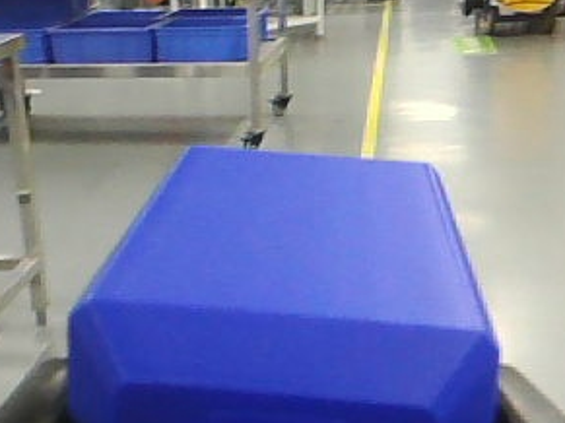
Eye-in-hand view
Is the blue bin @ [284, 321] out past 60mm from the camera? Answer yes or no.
Yes
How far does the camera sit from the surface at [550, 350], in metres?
2.348m, roughly.
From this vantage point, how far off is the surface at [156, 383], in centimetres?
That's 9.1cm.
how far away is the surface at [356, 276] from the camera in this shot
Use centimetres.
Around 10.5cm.
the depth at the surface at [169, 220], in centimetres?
It's roughly 12.2cm from the lens.
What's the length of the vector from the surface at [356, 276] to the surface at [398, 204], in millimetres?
It comes to 29mm.
